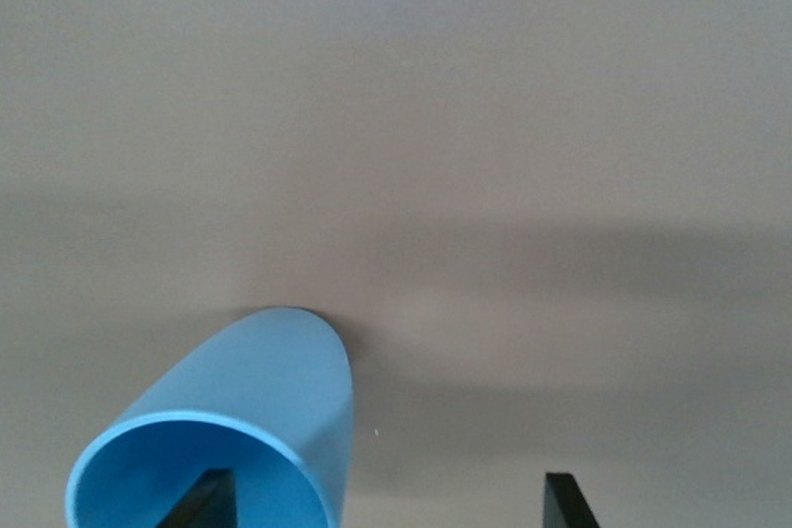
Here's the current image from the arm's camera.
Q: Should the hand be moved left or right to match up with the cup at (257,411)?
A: Left
